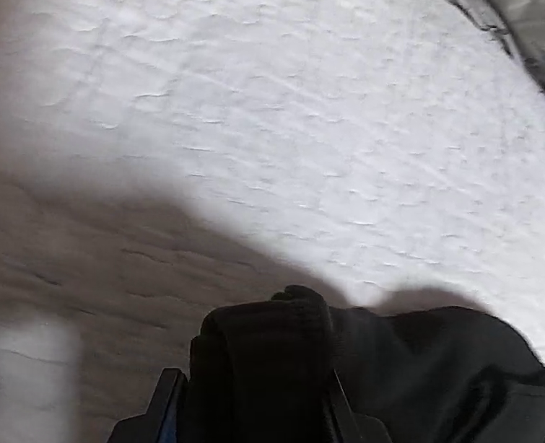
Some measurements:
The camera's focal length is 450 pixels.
Give me the range from the camera to pixel [66, 343]. Round it. Reply in plain English.
It's about 6 inches away.
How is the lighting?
The light is uneven, with a bright upper area and a broad shadow at the lower left.
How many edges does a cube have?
12 edges
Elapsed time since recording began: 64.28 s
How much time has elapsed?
64.28 s
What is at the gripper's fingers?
Dark fabric
How far into the scene is pixel [99, 294], counting from the camera? Round it. Reply in plain English.
7 inches.
Depth check: which is nearer the camera, pixel [253, 115] or pixel [139, 171]? Reply in plain English.
Closer: pixel [139, 171]
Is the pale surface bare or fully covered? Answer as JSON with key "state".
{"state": "partly covered"}
